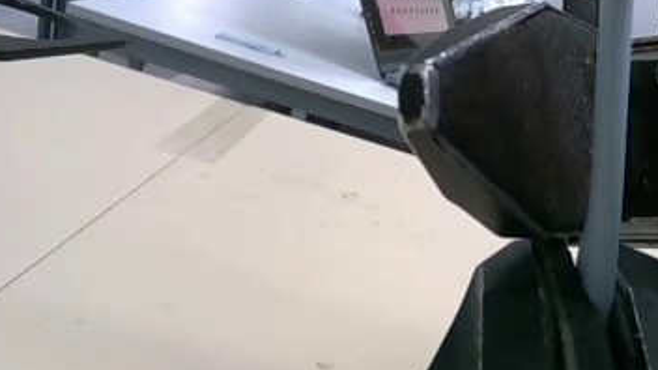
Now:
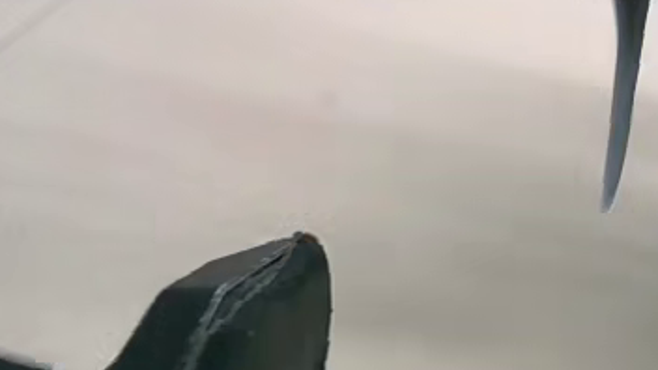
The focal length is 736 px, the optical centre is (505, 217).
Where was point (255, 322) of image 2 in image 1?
on the gripper
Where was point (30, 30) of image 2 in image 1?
[23, 285]
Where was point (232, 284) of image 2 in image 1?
on the gripper
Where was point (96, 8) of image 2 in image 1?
[94, 259]
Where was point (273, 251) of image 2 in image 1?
on the gripper
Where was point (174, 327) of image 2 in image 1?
on the gripper
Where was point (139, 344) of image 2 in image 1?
on the gripper
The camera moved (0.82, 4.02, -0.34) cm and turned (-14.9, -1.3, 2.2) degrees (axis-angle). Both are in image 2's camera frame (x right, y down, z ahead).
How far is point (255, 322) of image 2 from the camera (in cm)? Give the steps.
Same point in image 1: it moves with the camera, so can't triangulate
Estimated depth ≈ 6.9 cm
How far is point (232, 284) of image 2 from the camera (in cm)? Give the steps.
Same point in image 1: it moves with the camera, so can't triangulate
Estimated depth ≈ 7.3 cm
